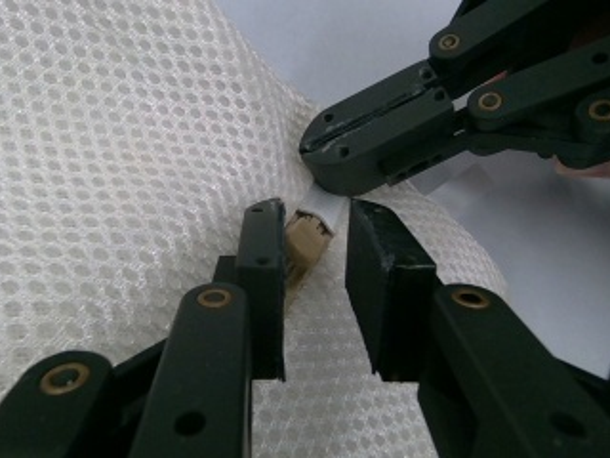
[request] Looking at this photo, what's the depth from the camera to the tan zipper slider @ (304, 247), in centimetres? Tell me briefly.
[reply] About 10.7 centimeters.
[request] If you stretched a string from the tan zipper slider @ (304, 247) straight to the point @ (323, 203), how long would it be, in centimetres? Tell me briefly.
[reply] About 2.2 centimeters, straight-line.
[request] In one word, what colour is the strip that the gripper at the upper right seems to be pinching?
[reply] White
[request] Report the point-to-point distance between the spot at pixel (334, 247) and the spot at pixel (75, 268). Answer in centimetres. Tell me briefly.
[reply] Estimated: 6.5 centimeters.
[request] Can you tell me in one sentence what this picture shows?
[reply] Two dark mechanical grippers meet around a small tan piece on the end of a whitish strip, against white mesh fabric.
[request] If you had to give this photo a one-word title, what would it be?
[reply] Grippers
